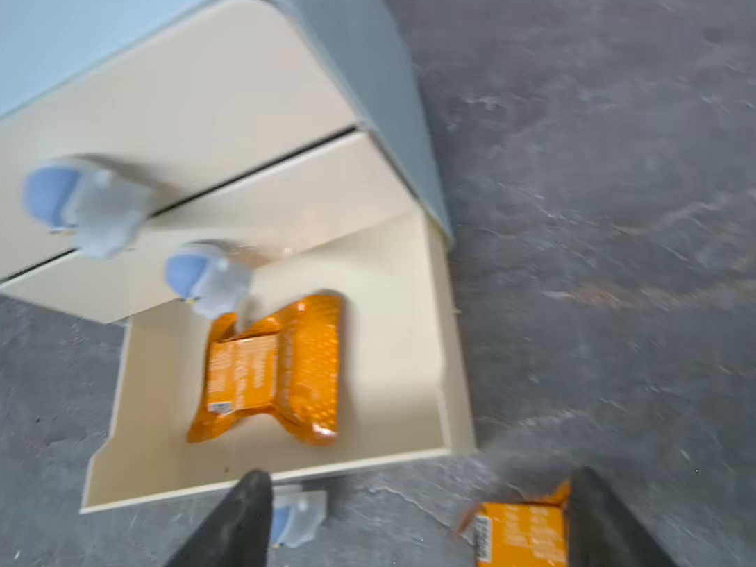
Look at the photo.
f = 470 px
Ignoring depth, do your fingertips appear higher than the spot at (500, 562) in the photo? yes
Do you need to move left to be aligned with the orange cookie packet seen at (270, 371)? yes
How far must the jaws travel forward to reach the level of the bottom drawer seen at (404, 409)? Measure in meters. about 0.097 m
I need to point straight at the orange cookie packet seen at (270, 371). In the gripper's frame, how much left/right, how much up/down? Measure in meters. left by 0.076 m and down by 0.080 m
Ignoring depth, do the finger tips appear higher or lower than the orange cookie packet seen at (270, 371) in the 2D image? lower
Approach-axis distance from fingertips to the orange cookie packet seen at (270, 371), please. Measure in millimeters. about 113 mm
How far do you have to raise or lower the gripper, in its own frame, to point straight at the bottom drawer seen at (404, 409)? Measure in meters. down by 0.086 m
